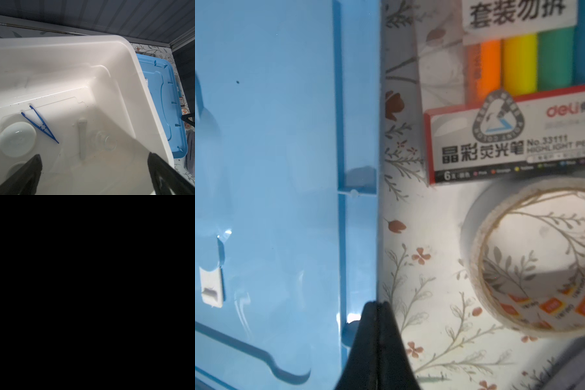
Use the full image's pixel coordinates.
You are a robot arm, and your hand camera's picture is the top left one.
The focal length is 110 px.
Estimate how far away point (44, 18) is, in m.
0.33
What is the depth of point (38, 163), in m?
0.09
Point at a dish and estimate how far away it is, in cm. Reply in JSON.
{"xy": [17, 139], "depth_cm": 22.4}
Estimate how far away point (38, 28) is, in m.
0.32
